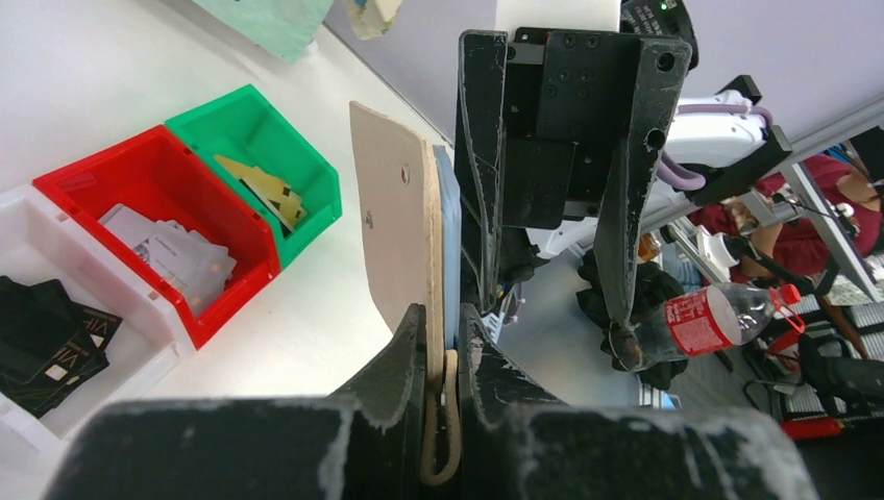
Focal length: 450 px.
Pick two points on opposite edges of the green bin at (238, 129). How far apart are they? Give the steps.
Actual size ≈ 18.0 cm
Edge pixels: (212, 101), (320, 232)
Apparent size = √((320 - 212)² + (232 - 101)²) = 170 px
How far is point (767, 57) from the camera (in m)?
0.673
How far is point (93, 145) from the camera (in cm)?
45.4
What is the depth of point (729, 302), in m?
0.759
